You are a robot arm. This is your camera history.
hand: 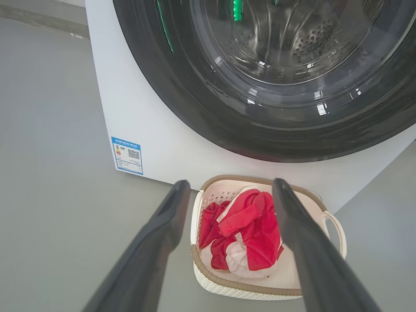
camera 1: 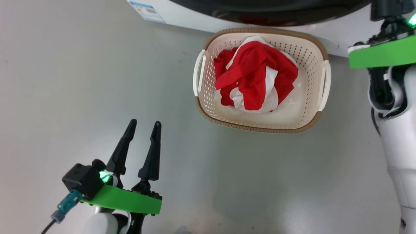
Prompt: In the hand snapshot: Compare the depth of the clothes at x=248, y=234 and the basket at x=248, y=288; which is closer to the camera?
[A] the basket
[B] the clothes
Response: [A]

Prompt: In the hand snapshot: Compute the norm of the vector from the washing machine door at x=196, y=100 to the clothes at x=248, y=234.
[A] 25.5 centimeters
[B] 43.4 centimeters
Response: [A]

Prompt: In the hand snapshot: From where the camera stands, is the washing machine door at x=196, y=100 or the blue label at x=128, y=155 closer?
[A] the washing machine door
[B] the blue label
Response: [A]

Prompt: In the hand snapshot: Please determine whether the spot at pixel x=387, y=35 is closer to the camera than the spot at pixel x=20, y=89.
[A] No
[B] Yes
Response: [B]

